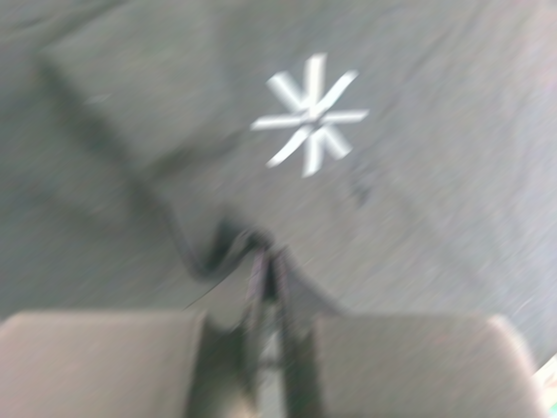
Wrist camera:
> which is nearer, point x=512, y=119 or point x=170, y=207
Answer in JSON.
{"value": "point x=170, y=207"}
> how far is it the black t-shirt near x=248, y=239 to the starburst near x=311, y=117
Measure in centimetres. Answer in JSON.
{"value_cm": 6.7}
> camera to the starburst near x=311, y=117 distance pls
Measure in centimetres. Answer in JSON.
{"value_cm": 16.1}
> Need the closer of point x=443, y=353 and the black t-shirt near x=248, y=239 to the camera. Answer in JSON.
{"value": "point x=443, y=353"}
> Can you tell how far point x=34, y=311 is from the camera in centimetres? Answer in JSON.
{"value_cm": 15.1}
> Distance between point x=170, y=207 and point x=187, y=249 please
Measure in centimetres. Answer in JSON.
{"value_cm": 2.4}
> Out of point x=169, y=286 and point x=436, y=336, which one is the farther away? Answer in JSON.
{"value": "point x=169, y=286"}
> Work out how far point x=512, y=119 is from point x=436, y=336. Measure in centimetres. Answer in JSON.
{"value_cm": 23.8}
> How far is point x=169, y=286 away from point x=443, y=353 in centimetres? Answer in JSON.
{"value_cm": 15.8}
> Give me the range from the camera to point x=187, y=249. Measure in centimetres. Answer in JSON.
{"value_cm": 16.6}
